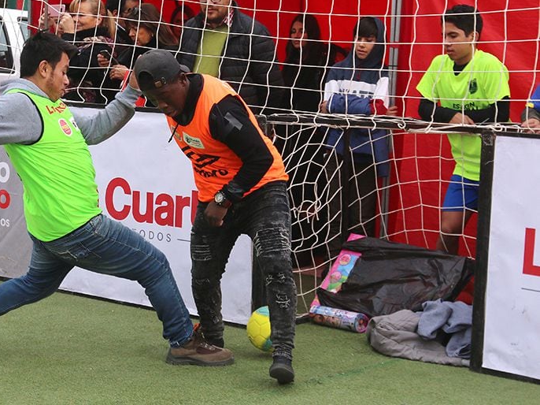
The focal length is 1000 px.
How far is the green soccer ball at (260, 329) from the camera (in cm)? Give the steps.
Opposite edges: (261, 306), (264, 351)
Physical size ~ 25.2 cm
Size in the image = sqrt((264 - 261)**2 + (351 - 306)**2) = 45 px
Distance = focal length * physical size / size in the image = 1000 * 25.2 / 45 = 560.0 cm
